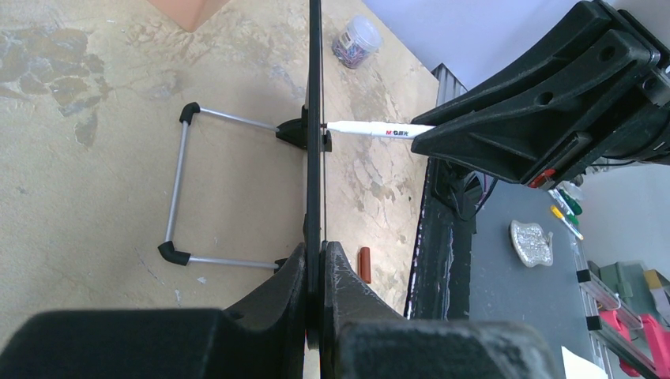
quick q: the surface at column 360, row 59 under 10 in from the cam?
no
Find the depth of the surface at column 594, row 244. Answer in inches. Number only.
45.4
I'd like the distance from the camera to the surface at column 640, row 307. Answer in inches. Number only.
36.3
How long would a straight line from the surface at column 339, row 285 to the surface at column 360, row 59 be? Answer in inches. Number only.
19.7
